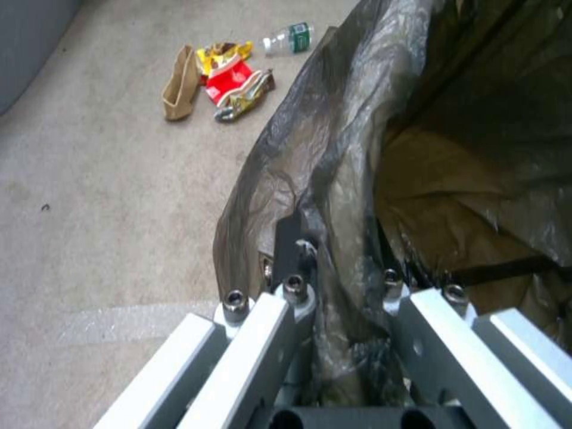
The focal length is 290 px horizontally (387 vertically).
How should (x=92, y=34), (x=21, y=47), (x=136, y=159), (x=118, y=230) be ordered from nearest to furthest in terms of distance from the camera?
(x=118, y=230) → (x=136, y=159) → (x=21, y=47) → (x=92, y=34)

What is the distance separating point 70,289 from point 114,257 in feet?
0.233

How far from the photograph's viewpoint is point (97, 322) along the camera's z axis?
427mm

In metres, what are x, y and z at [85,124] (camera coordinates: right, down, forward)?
(-0.488, -0.167, 0.700)

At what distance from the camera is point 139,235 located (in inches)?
20.16

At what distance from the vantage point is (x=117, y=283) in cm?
46.2

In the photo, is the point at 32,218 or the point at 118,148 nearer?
the point at 32,218

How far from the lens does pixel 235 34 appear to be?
962 mm

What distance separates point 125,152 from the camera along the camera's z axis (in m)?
0.638

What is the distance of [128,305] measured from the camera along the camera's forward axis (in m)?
0.440

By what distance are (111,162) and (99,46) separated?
497mm

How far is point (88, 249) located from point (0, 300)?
130 millimetres

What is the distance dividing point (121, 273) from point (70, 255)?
0.106 metres

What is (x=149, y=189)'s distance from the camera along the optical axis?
1.883 feet

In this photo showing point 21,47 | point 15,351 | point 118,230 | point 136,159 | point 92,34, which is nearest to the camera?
point 15,351

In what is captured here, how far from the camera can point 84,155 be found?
636mm

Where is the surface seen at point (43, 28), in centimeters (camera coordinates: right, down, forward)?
(-72.5, -42.2, 85.7)

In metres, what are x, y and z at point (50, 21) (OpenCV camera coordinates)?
(-0.731, -0.456, 0.889)

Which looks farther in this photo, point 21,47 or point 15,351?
point 21,47

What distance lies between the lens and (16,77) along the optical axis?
0.756m

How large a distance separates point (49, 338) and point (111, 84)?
0.577m

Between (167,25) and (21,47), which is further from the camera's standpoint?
(167,25)

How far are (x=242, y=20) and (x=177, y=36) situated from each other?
228 millimetres
